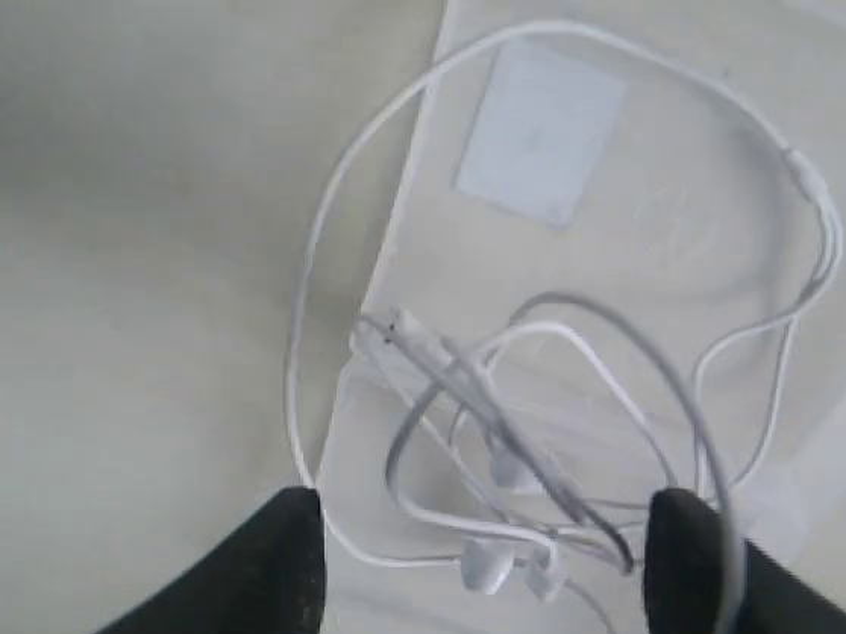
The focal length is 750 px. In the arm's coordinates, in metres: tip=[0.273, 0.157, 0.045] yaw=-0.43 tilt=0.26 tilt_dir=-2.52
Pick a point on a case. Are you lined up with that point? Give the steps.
Case: pixel (713, 182)
Spot straight below the gripper: (513, 335)
Gap right in the image ≈ 0.038 m
Gap up in the image ≈ 0.038 m
Image right, in the arm's axes = (cos(yaw), sin(yaw)) = (cos(-0.43), sin(-0.43)) = (0.909, -0.417)
Image up, in the arm's axes = (-sin(yaw), cos(yaw)) = (0.417, 0.909)
Move = gap right × image right + gap up × image up = 0.038 × (0.909, -0.417) + 0.038 × (0.417, 0.909) = (0.050, 0.019) m
Goal = tip + move = (0.273, 0.157) + (0.050, 0.019) = (0.323, 0.176) m
Length of the move = √(0.050² + 0.019²) = 0.053 m
Lined up (within 0.02 m)? 0.053 ≥ 0.02, so no
